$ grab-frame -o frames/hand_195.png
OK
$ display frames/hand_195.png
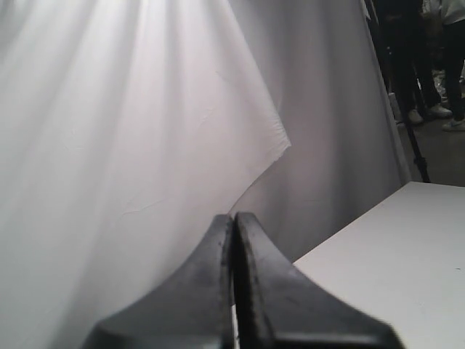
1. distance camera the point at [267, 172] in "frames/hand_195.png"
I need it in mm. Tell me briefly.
It's about 926 millimeters away.
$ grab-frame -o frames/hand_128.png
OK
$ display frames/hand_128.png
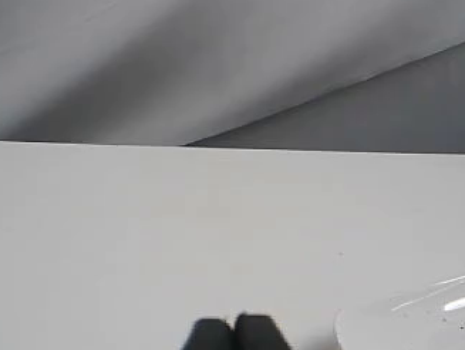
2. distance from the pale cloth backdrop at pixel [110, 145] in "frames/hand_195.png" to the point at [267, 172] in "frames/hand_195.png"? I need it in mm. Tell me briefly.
I'd say 391 millimeters.
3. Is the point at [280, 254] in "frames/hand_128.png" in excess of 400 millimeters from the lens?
yes
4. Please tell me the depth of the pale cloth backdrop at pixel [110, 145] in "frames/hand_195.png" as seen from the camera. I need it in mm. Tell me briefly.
The depth is 801 millimeters.
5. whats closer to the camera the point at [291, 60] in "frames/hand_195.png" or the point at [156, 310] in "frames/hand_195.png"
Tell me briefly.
I'd say the point at [156, 310] in "frames/hand_195.png".
